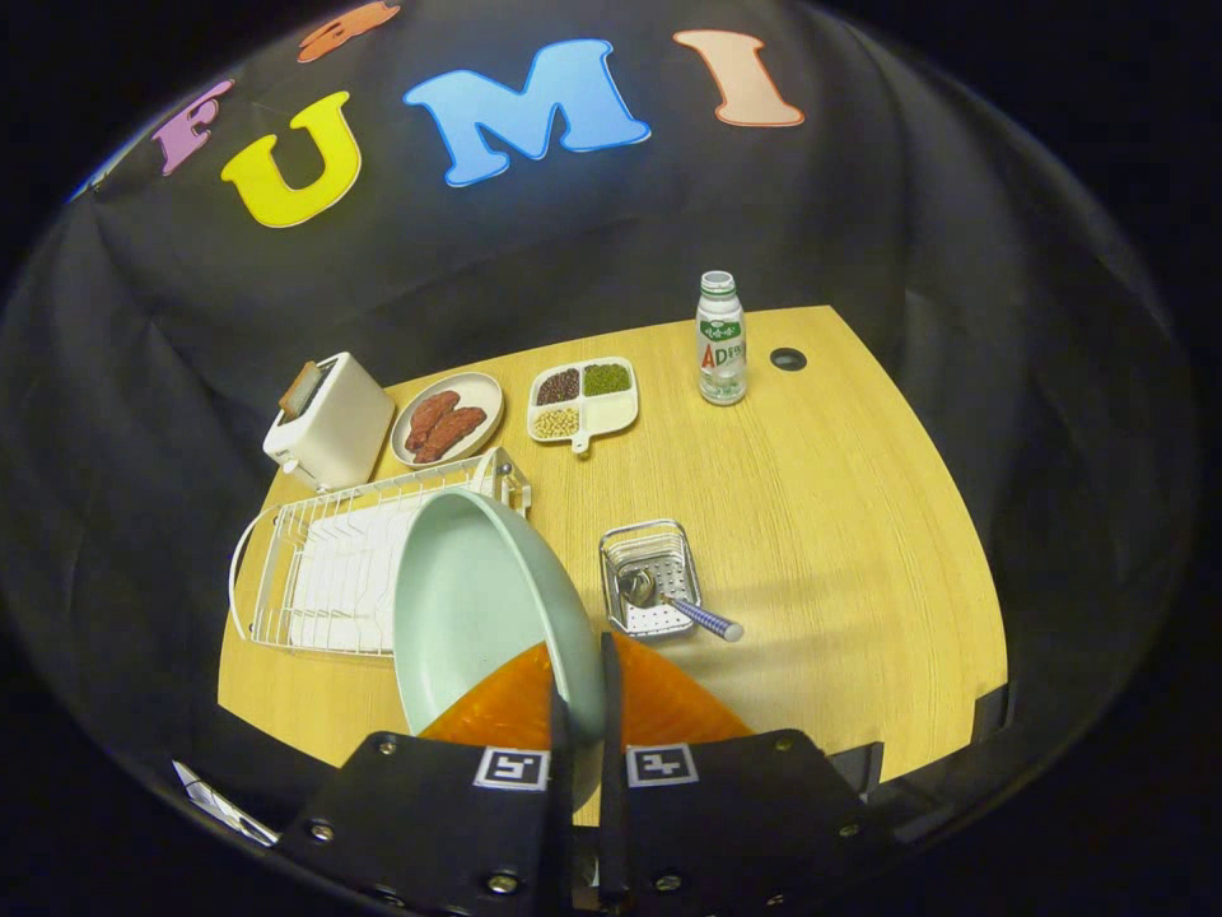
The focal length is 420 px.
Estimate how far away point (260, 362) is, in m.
0.686
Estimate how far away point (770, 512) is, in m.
0.410
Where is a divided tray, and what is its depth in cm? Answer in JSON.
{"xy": [582, 400], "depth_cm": 57.1}
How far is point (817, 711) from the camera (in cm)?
26.1
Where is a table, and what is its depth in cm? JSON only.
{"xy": [845, 535], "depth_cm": 36.6}
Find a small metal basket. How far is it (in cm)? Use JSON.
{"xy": [648, 575], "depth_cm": 37.1}
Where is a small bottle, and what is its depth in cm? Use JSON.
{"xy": [721, 338], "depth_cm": 42.8}
